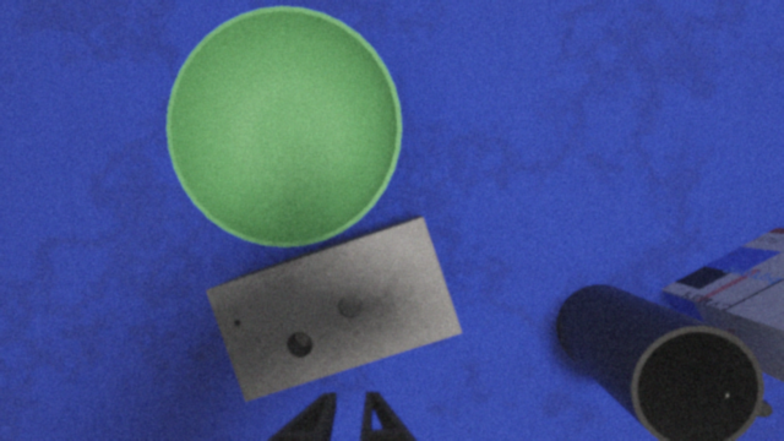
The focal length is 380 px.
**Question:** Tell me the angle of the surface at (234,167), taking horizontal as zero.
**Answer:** About 37°.

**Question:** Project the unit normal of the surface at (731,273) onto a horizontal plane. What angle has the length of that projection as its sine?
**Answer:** About 90°.

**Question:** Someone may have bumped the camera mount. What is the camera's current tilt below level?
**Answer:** About 86°.

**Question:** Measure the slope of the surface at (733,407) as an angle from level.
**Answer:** About 90°.

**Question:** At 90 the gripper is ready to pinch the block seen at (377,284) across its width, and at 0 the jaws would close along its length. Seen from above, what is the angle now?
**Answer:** About 18°.

